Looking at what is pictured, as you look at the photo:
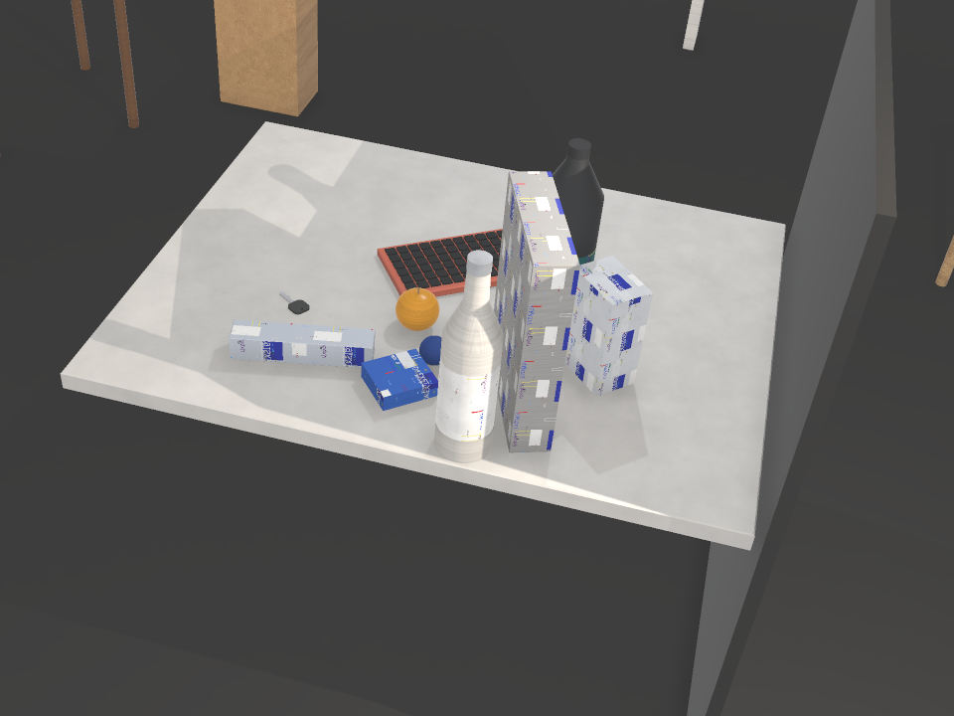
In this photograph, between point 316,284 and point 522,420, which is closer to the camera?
point 522,420

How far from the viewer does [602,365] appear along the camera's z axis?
1665mm

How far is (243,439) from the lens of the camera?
8.087ft

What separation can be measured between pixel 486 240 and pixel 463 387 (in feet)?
1.65

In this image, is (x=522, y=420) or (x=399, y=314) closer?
(x=522, y=420)

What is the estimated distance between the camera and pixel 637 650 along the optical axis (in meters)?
2.14

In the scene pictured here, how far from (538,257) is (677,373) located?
0.42 metres

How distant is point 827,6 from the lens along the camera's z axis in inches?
172.13

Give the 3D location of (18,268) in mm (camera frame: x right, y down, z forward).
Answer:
(-1073, -210, 2841)

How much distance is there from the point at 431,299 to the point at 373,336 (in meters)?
0.11

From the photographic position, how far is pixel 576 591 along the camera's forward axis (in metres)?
2.23

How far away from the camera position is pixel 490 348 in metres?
1.47

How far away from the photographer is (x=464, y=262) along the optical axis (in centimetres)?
189.6

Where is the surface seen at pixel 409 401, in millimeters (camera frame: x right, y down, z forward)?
(-92, 59, 1657)

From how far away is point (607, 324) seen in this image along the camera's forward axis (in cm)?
162.2

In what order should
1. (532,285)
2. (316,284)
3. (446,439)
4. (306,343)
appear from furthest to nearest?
(316,284) > (306,343) > (446,439) > (532,285)

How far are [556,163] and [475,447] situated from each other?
6.397 feet

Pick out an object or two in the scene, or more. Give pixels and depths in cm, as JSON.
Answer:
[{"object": "box", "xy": [607, 325], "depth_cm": 162.2}, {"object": "key", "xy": [295, 304], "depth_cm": 180.4}]
